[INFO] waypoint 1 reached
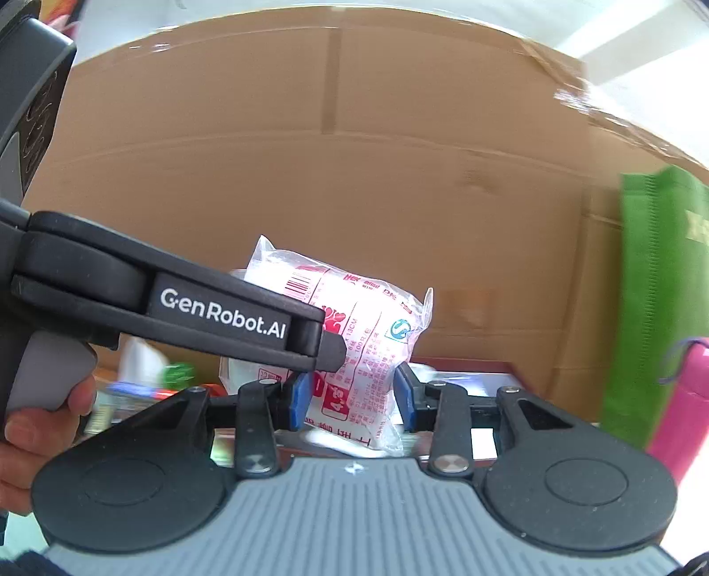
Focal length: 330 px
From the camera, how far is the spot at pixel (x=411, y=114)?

approx. 13.0 in

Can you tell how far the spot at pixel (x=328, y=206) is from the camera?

approx. 14.0 in

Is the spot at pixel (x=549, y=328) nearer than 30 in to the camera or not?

yes

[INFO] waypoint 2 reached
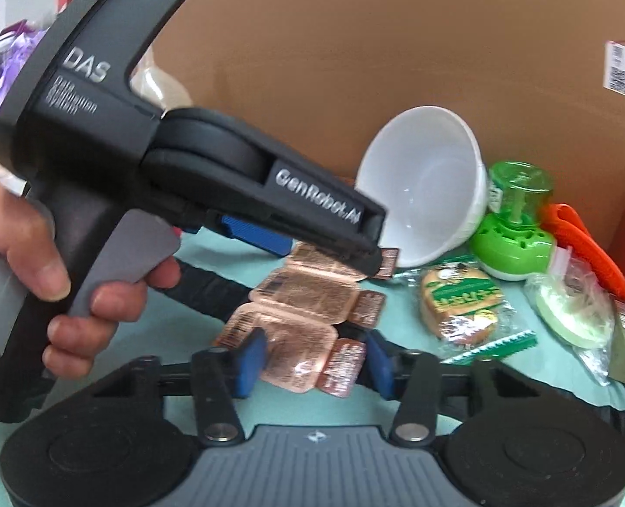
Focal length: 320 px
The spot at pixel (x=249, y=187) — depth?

approx. 3.1 in

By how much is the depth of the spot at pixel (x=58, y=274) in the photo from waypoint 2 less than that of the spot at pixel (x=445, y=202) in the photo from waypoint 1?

11.1 in

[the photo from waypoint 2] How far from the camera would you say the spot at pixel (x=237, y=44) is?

approx. 9.9 in

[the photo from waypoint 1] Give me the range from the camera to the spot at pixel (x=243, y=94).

approx. 12.6 in

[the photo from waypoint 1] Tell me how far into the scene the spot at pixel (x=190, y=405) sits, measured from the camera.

approx. 3.1 in

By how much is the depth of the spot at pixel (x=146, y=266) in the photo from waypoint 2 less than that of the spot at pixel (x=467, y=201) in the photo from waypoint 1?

10.0 in

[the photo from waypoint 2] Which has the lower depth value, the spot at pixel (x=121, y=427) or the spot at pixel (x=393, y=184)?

the spot at pixel (x=121, y=427)

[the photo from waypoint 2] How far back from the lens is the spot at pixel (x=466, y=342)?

approx. 5.8 in

